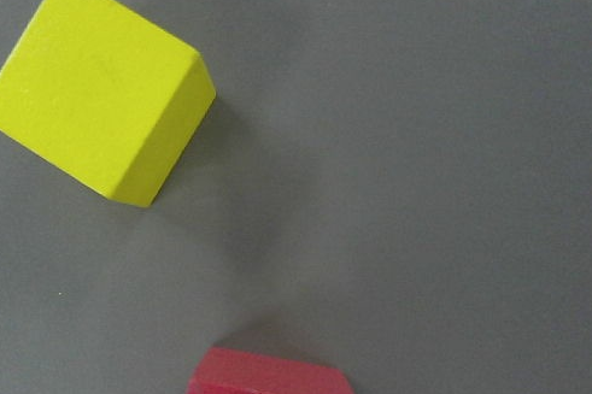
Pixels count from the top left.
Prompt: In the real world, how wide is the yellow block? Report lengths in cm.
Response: 6.5 centimetres

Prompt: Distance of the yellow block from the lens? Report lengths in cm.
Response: 16.7 centimetres

